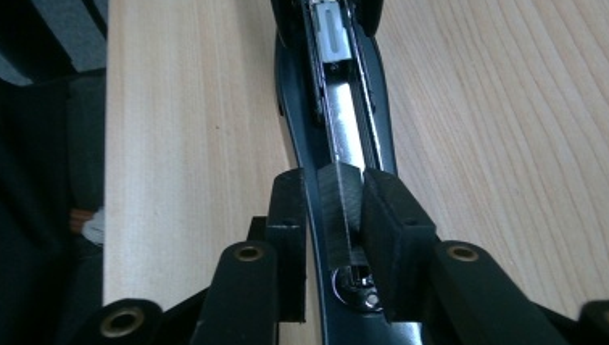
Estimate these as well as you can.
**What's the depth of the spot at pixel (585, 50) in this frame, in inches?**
7.2 in from the camera.

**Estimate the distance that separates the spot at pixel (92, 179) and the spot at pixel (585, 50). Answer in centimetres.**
Looks like 31.7 cm.

